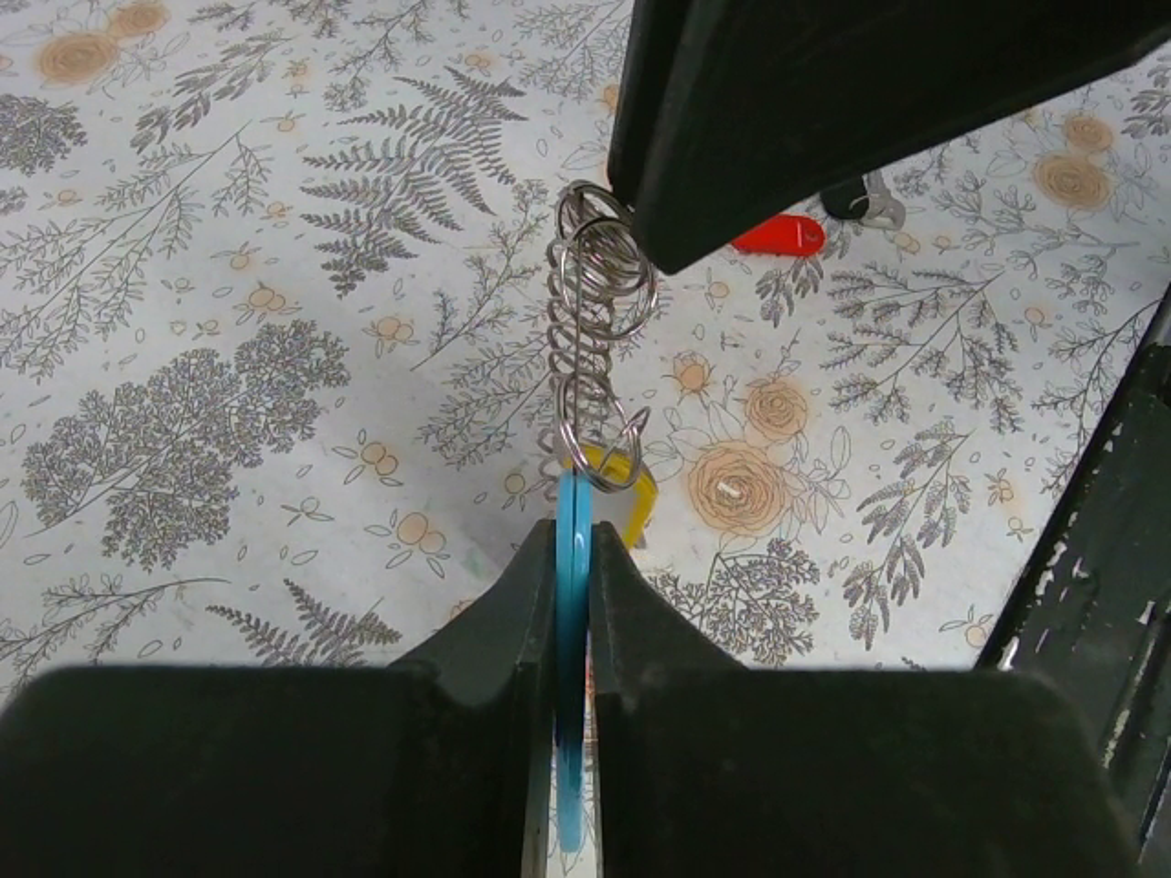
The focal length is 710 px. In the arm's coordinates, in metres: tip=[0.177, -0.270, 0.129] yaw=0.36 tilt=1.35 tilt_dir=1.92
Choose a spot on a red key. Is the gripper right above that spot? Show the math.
Red key: pixel (787, 236)
Where the gripper would land: (561, 650)
Gap right in the image ≈ 0.103 m
Gap up in the image ≈ 0.190 m
Image right, in the arm's axes = (cos(yaw), sin(yaw)) = (cos(0.36), sin(0.36)) = (0.936, 0.352)
Image up, in the arm's axes = (-sin(yaw), cos(yaw)) = (-0.352, 0.936)
Move = gap right × image right + gap up × image up = 0.103 × (0.936, 0.352) + 0.190 × (-0.352, 0.936) = (0.030, 0.214) m
Goal = tip + move = (0.177, -0.270) + (0.030, 0.214) = (0.207, -0.056) m
Distance to move = √(0.030² + 0.214²) = 0.216 m
Lined up (within 0.02 m)? 0.216 ≥ 0.02, so no
